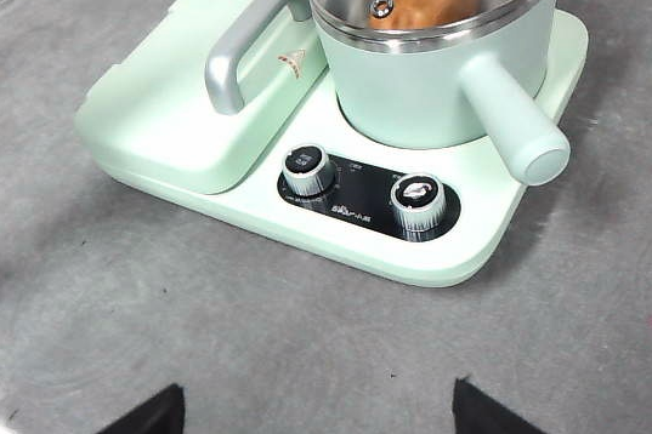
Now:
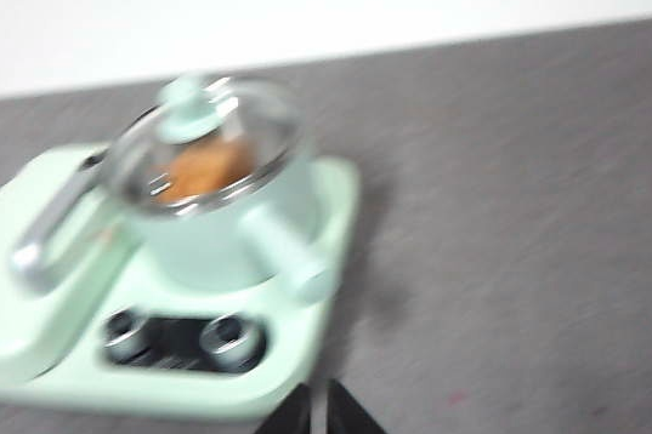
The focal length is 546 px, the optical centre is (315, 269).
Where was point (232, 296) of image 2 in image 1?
[422, 154]
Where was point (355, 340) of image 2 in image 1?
[545, 229]
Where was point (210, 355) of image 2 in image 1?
[390, 213]
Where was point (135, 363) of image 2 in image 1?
[312, 202]
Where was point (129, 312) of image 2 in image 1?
[312, 148]
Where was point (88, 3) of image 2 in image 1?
out of view
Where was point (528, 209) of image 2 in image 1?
out of view
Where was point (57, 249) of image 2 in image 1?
[248, 64]
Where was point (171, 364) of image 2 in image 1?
[348, 212]
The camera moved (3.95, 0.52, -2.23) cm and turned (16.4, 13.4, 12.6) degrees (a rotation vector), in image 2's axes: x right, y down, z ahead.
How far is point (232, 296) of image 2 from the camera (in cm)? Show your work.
Same point in image 1: (422, 154)
Lens distortion: small
With the camera's turn undone = (422, 154) rotated by (-16.4, -13.4, -12.6) degrees = (283, 306)
Disparity in x = 283 - 232 = 51 px
Pixels from centre = 283 - 315 = -32 px
Depth = (focal length × move right - pixels from centre × move ahead) / disparity = (546 × 3.95 - (-32) × (-2.23)) / 51 = (2156.7 - 71.36) / 51 = 2085.34 / 51 = 40.9 cm
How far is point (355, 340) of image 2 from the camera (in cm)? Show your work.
Same point in image 1: (545, 229)
Lens distortion: small
With the camera's turn undone = (545, 229) rotated by (-16.4, -13.4, -12.6) degrees = (411, 351)
Disparity in x = 411 - 355 = 56 px
Pixels from centre = 411 - 315 = 96 px
Depth = (focal length × move right - pixels from centre × move ahead) / disparity = (546 × 3.95 - 96 × (-2.23)) / 56 = (2156.7 - (-214.08)) / 56 = 2370.78 / 56 = 42.3 cm
